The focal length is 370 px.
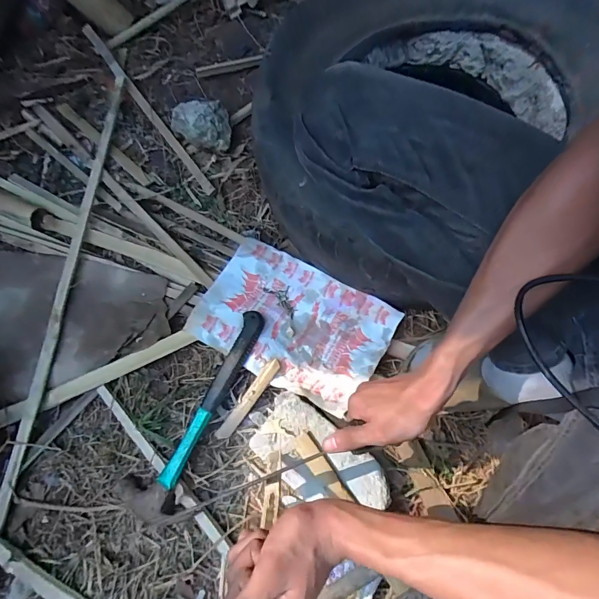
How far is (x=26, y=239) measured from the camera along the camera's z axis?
2.284ft

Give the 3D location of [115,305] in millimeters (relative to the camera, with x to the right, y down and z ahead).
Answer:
(-325, 11, 663)

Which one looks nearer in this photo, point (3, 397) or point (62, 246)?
point (3, 397)

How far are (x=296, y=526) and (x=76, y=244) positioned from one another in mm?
644

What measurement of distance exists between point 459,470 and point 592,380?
232 mm

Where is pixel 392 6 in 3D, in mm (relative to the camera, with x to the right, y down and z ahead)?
(165, -522, 667)

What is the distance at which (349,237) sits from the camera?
1.653 feet

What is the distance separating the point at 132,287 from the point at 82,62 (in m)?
0.553

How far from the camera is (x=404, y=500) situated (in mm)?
530

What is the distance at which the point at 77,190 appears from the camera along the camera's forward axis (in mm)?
735

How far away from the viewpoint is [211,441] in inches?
23.01

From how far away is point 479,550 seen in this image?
10.23 inches

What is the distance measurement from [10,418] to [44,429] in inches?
2.38

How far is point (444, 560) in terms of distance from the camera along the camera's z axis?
26.6cm

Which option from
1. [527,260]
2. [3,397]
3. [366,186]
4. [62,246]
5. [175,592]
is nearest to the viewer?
[527,260]

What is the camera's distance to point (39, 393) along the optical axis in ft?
1.993

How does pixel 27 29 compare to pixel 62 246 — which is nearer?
pixel 62 246

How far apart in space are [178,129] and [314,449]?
2.100ft

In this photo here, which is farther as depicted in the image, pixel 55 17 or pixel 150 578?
pixel 55 17

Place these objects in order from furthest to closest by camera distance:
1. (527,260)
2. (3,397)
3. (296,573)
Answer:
1. (3,397)
2. (527,260)
3. (296,573)

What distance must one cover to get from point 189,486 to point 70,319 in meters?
0.345

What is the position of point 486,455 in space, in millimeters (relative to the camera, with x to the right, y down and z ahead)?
(270, 226, 543)

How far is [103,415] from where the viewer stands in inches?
24.03
